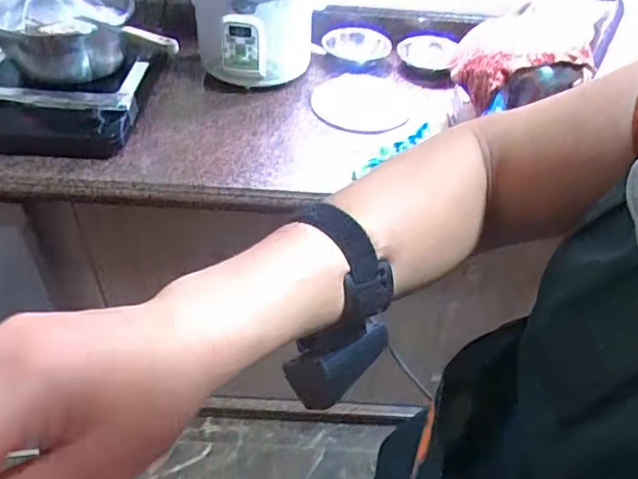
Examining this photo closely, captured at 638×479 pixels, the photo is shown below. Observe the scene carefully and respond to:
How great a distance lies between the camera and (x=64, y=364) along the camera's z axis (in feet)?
0.628

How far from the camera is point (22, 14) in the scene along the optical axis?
1.041m

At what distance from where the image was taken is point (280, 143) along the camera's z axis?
105.8cm

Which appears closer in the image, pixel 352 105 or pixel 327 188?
pixel 327 188

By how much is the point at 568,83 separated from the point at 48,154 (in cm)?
96.0

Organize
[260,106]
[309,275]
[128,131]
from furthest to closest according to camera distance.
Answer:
[260,106] → [128,131] → [309,275]

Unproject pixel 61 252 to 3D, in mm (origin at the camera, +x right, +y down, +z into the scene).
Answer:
(-543, 27, 1166)

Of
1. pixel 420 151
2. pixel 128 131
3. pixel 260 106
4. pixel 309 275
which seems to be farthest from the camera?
pixel 260 106

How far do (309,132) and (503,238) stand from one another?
739mm

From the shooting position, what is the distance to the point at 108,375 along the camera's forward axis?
0.667ft

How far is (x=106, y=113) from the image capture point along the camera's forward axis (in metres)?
0.986

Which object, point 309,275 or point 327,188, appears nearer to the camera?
point 309,275

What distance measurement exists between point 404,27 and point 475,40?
200 mm

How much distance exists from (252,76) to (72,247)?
526mm

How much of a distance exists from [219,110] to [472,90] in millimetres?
509

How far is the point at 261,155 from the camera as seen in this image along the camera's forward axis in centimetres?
102.2

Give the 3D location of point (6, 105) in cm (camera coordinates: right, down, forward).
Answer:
(-55.8, -24.0, 98.9)

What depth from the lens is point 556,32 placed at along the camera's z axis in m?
1.420

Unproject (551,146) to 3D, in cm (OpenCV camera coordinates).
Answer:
(15.5, -6.2, 36.6)

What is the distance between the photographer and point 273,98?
46.45 inches

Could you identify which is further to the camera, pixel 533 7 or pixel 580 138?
pixel 533 7

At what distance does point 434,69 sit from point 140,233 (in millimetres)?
800

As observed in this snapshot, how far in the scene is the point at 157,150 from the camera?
3.355ft
